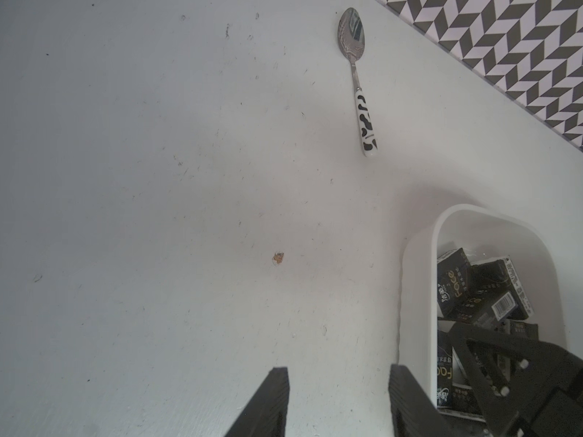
Input: Within the frame, could more equal-width items be lined up side by side to the left of the white storage box located at <490, 234> than to its right?
Output: Yes.
Input: Seen from the wrist camera, should the robot steer its gripper left or right to approach the black-and-white handle located at <368, 141>?
Output: Right.
